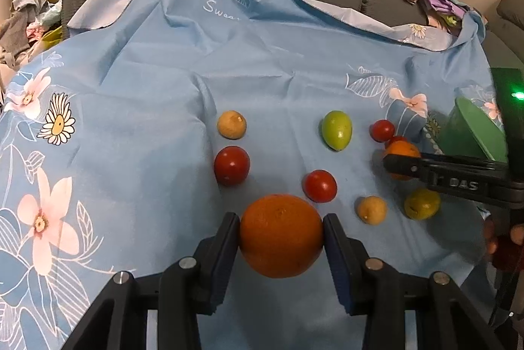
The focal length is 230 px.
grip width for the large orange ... 0.04 m
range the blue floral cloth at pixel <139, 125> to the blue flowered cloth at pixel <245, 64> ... 0.14 m
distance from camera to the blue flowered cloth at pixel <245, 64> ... 0.25 m
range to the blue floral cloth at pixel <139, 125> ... 0.17 m
